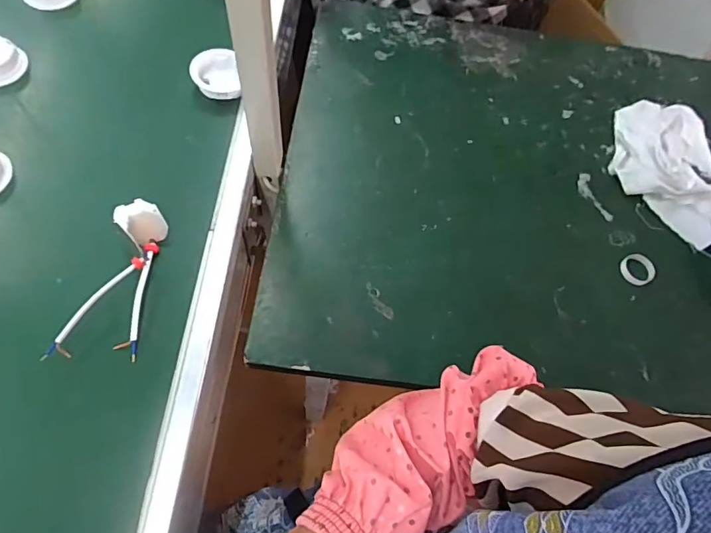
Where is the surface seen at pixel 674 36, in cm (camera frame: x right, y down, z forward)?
(80.2, -57.7, 119.3)

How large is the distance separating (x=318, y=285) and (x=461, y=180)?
0.233 m

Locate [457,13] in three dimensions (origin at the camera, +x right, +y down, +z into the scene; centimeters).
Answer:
(17.8, -44.0, 83.2)

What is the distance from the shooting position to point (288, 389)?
110.2cm

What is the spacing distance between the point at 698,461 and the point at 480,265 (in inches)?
14.63

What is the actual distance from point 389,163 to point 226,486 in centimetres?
84.0

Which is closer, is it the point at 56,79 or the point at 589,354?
the point at 589,354

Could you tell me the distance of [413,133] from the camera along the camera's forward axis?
63.2 cm

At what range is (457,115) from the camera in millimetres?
650

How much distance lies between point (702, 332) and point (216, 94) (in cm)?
64.7

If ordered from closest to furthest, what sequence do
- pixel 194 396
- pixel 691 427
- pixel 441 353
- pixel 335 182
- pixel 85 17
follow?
pixel 691 427, pixel 194 396, pixel 441 353, pixel 335 182, pixel 85 17

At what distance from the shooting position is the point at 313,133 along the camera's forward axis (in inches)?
24.28

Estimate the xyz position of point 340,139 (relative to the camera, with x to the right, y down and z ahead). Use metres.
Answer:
(-0.019, -0.166, 0.618)

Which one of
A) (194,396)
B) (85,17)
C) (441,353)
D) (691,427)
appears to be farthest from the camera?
(85,17)

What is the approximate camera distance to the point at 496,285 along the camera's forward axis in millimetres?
540

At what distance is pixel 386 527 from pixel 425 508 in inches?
1.20

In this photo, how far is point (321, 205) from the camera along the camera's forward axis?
22.63 inches

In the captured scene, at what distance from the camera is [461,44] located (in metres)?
0.712

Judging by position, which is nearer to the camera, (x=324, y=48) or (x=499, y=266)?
(x=499, y=266)

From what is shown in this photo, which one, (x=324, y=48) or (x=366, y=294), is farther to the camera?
(x=324, y=48)

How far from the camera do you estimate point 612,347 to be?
52.8cm

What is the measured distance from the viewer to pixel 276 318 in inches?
19.89

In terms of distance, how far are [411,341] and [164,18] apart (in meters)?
0.583
